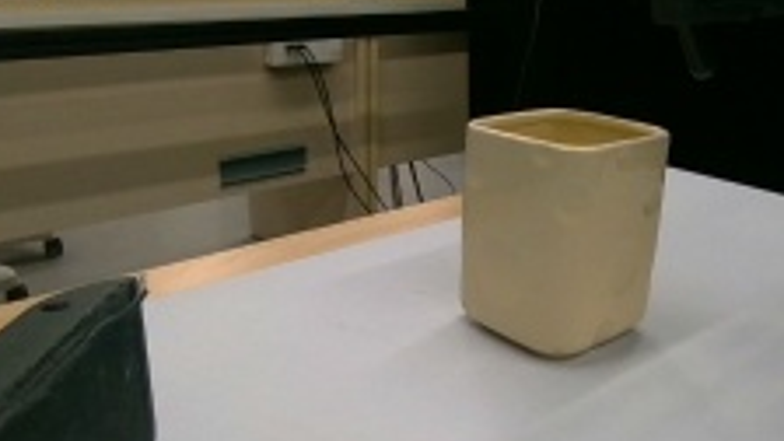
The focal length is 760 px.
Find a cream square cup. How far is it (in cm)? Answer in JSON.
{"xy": [565, 166], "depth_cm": 33.9}
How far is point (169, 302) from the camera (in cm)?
44.2
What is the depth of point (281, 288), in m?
0.465
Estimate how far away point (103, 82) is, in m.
1.375
